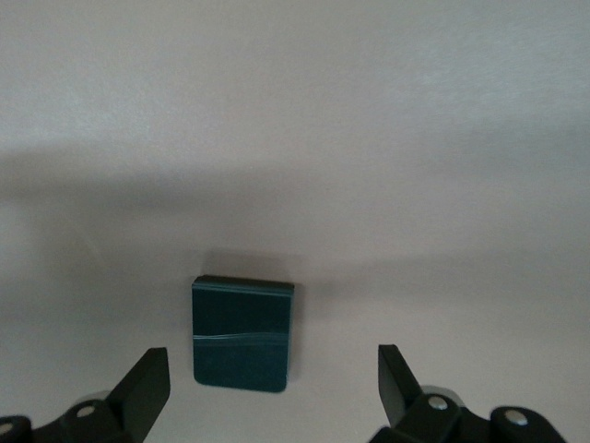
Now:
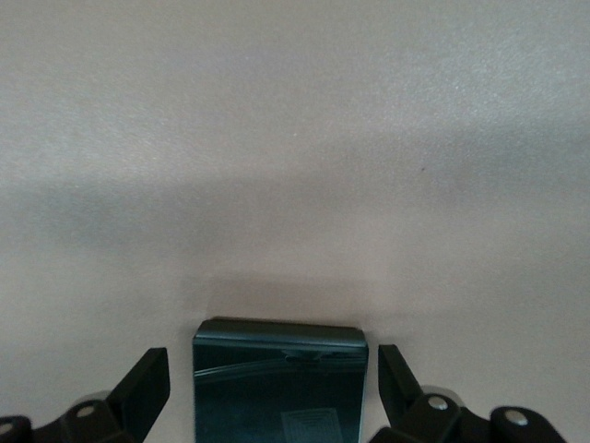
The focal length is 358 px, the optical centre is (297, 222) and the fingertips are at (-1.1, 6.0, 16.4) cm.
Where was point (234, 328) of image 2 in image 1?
[219, 281]
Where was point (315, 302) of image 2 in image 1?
[269, 267]
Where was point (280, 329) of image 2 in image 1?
[247, 283]
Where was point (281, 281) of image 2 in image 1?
[249, 254]
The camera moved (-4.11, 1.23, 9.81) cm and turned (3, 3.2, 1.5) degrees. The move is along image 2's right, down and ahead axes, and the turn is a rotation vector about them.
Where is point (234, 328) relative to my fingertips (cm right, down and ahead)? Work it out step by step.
Match in image 1: (219, 281)
Lens distortion: small
With the camera's turn undone = (219, 281) rotated by (-3, -3.2, -1.5) degrees = (199, 304)
Disparity in x = 199 - 234 = -35 px
Pixels from centre = 199 - 297 = -98 px
Depth = (focal length * move right - pixels from centre * move ahead) / disparity = (358 * (-4.11) - (-98) * 9.81) / (-35) = (-1471.38 - (-961.38)) / (-35) = -510 / (-35) = 14.6 cm
Right of the camera = (x - centre x) * depth / focal length = (234 - 297) * 14.6 / 358 = -2.6 cm
Down from the camera = (y - centre y) * depth / focal length = (328 - 222) * 14.6 / 358 = 4.3 cm
Offset = (right, down, depth) - fingertips = (-2.6, 4.3, 14.6) - (-1.1, 6.0, 16.4) = (-1.5, -1.7, -1.8) cm
If I closed now, would that point be between the fingertips? no
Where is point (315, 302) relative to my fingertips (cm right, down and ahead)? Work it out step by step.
Match in image 1: (269, 267)
Lens distortion: small
With the camera's turn undone = (269, 267) rotated by (-3, -3.2, -1.5) degrees = (250, 288)
Disparity in x = 250 - 315 = -65 px
Pixels from centre = 250 - 297 = -47 px
Depth = (focal length * move right - pixels from centre * move ahead) / disparity = (358 * (-4.11) - (-47) * 9.81) / (-65) = (-1471.38 - (-461.07)) / (-65) = -1010.31 / (-65) = 15.5 cm
Right of the camera = (x - centre x) * depth / focal length = (315 - 297) * 15.5 / 358 = 0.8 cm
Down from the camera = (y - centre y) * depth / focal length = (302 - 222) * 15.5 / 358 = 3.5 cm
Offset = (right, down, depth) - fingertips = (0.8, 3.5, 15.5) - (-1.1, 6.0, 16.4) = (1.9, -2.5, -0.9) cm
If I closed now, would that point be between the fingertips? no
